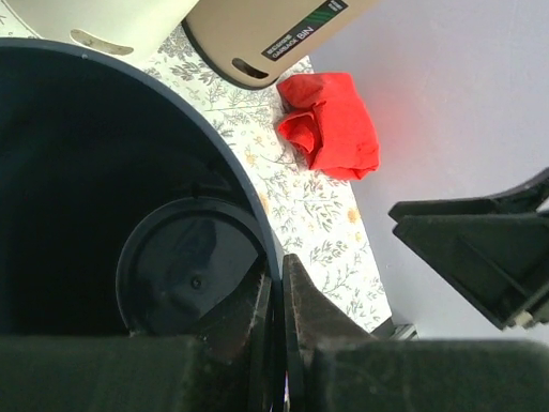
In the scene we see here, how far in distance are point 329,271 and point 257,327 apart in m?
0.565

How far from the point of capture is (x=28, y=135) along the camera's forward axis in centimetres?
16.4

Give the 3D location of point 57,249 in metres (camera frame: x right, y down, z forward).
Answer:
(-0.105, 0.021, 0.203)

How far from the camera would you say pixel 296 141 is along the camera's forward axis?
62.2 centimetres

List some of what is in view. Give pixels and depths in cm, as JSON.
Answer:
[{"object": "container", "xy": [60, 163], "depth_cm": 18.2}]

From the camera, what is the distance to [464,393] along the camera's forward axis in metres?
0.031

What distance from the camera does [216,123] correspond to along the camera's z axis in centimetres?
55.0

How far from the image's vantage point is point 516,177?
0.613m

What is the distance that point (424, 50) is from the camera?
0.669m

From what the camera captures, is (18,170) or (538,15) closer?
(18,170)

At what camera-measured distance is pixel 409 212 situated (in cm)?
30.2

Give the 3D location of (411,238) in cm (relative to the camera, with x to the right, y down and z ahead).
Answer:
(8.1, 1.9, 24.2)

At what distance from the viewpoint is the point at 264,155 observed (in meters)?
0.601

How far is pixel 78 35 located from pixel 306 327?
427 mm

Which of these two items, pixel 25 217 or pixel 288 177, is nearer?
pixel 25 217

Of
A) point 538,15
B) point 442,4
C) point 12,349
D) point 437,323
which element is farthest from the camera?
point 437,323

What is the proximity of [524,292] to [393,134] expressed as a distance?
0.540 meters

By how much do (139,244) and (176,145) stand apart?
2.82 inches
